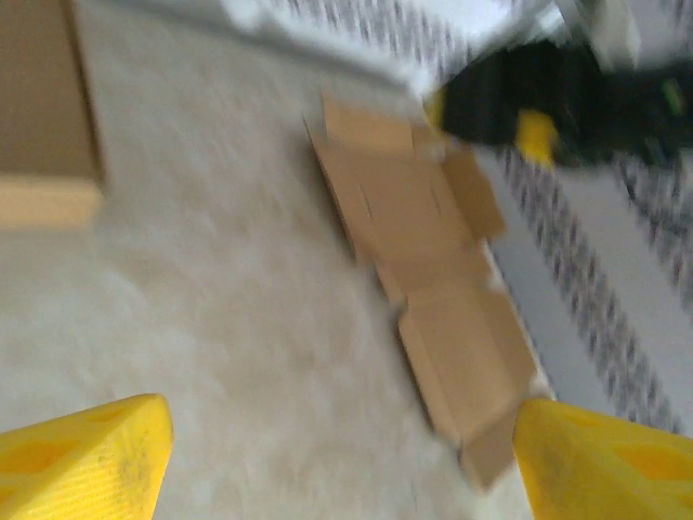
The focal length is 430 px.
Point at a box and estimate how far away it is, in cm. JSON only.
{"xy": [413, 194], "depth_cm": 55.8}
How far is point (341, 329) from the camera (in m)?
0.388
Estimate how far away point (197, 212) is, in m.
0.340
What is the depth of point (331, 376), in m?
0.361
